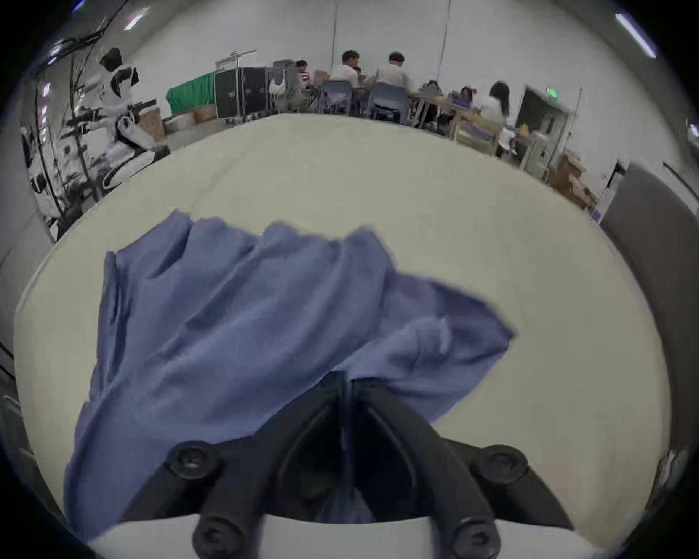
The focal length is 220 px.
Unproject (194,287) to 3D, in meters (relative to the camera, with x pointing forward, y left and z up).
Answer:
(0.162, 0.139, -0.007)

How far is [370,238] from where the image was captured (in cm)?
21.0

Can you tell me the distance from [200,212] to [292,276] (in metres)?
0.194

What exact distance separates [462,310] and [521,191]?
1.978ft

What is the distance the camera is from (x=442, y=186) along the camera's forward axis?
1.199 ft

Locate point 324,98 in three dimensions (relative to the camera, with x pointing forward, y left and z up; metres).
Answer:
(2.415, 0.364, 2.635)

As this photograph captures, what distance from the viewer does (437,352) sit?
15.3 cm

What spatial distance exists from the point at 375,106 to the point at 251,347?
9.900 feet

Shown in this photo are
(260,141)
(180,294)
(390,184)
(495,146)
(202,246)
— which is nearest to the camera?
(180,294)

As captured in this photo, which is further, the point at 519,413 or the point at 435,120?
the point at 435,120

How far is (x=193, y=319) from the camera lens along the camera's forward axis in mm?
146

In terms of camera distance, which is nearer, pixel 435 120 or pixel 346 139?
pixel 346 139

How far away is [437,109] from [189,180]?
167.24 inches

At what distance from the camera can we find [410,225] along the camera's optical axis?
257mm

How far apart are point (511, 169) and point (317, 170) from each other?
92.0 centimetres

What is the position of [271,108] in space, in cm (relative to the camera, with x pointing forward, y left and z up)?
(398.7, 190.3, 417.9)

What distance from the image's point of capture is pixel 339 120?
81.1 cm

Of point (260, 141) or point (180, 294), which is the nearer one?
point (180, 294)

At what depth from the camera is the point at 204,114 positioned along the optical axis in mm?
4277

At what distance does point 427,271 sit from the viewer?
0.682ft

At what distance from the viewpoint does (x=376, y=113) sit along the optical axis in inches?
97.95

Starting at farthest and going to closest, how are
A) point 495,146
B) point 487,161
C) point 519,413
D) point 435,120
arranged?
point 435,120 → point 495,146 → point 487,161 → point 519,413

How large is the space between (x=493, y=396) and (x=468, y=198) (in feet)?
1.125
